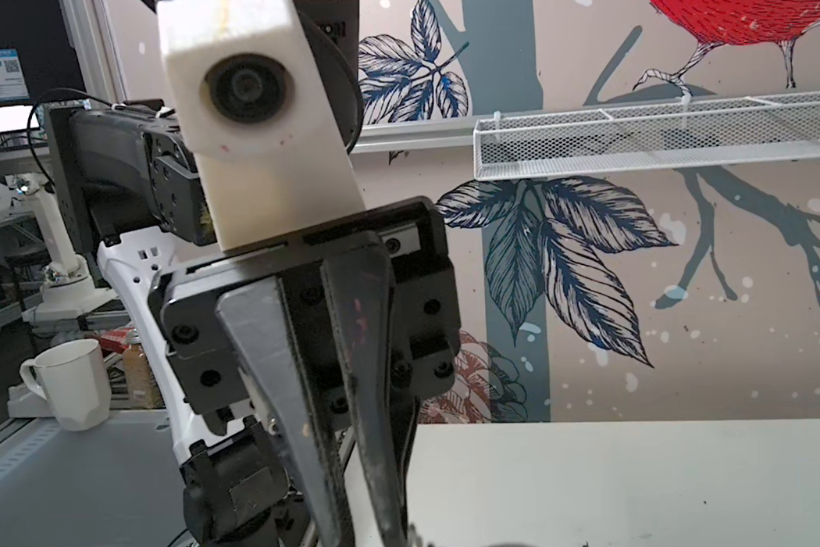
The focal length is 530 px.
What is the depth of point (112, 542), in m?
0.573
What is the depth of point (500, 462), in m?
0.636
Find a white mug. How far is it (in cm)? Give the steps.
Pixel: (65, 376)
Opposite edges: (53, 347), (92, 426)
Apparent span = sqrt((92 - 53)^2 + (426 - 347)^2) = 88 px
True span ≈ 12.7 cm
Distance = focal length * true span / apparent span = 530 * 12.7 / 88 = 76.5 cm
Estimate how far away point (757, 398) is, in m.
0.727
